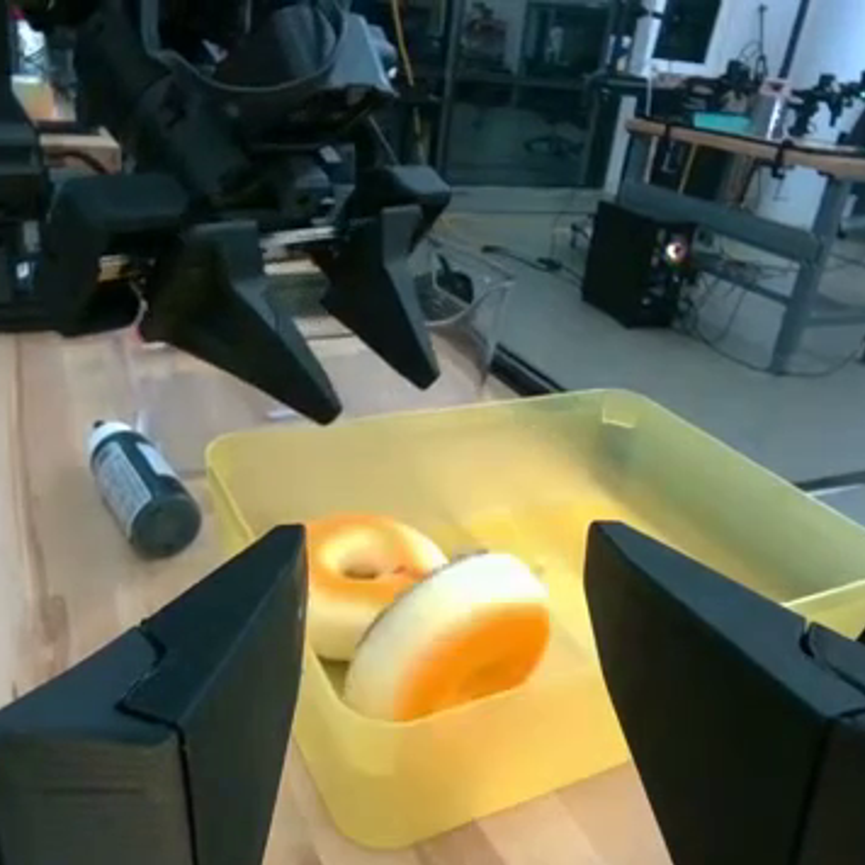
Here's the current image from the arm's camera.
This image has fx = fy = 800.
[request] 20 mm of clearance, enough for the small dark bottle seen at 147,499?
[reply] No.
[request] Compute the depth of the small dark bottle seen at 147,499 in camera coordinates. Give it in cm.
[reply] Around 37.5 cm.
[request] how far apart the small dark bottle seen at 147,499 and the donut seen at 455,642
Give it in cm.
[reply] Around 18.6 cm.
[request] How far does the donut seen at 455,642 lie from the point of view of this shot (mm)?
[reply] Around 253 mm.
